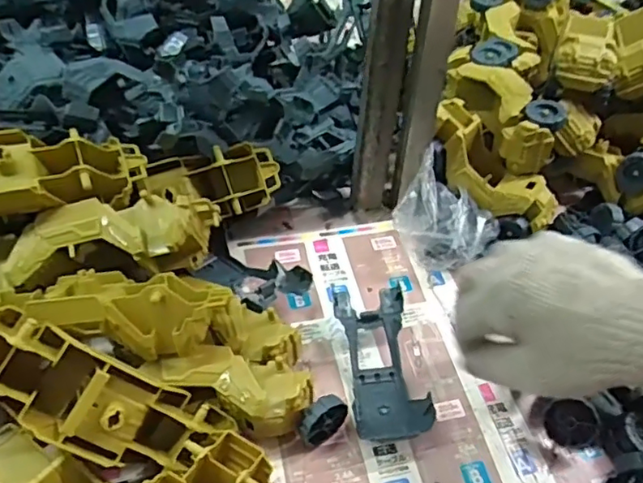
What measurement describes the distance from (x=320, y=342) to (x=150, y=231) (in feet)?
0.53

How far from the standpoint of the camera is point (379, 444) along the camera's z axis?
411 millimetres

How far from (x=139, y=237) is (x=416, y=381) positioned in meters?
0.24

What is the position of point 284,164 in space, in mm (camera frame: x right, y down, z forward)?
(-32, -67, 535)

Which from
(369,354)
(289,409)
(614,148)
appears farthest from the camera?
(614,148)

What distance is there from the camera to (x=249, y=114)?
0.59m

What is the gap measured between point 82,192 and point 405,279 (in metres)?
0.28

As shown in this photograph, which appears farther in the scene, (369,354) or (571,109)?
(571,109)

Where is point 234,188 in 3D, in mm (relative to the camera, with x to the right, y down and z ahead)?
(-75, -44, 527)

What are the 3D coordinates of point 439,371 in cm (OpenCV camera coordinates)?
(9.9, 10.8, 46.1)

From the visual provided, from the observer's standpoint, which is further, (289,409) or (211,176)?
(211,176)

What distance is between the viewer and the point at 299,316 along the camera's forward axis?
504mm

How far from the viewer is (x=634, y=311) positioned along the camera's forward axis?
0.970 feet

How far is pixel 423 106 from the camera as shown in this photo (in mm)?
508

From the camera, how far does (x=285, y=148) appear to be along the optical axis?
1.782 ft

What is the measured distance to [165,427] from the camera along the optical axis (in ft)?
1.26

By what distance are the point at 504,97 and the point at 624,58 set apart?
0.13 m

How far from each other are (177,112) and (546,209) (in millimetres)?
342

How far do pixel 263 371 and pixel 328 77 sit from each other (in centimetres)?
34.7

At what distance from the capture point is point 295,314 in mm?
506

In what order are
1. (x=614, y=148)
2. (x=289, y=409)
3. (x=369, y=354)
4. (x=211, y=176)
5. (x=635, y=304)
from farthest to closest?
1. (x=614, y=148)
2. (x=211, y=176)
3. (x=369, y=354)
4. (x=289, y=409)
5. (x=635, y=304)

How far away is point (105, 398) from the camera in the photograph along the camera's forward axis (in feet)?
1.14

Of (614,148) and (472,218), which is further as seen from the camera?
(614,148)
